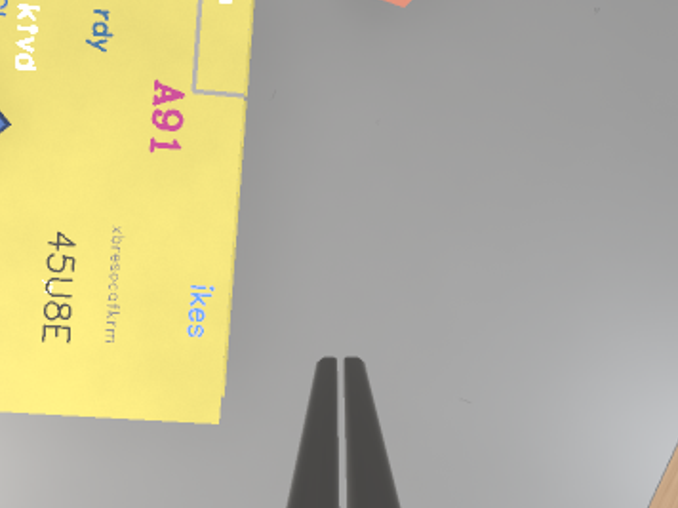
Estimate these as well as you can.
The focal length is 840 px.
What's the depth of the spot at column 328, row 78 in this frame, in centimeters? roughly 33.6 centimeters
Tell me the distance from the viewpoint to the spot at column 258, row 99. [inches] roughly 13.2 inches
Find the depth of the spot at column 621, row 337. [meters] roughly 0.362 meters
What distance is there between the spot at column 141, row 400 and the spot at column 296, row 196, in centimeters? roughly 9.9 centimeters
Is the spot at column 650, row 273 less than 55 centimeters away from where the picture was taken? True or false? true
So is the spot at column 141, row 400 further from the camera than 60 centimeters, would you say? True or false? false
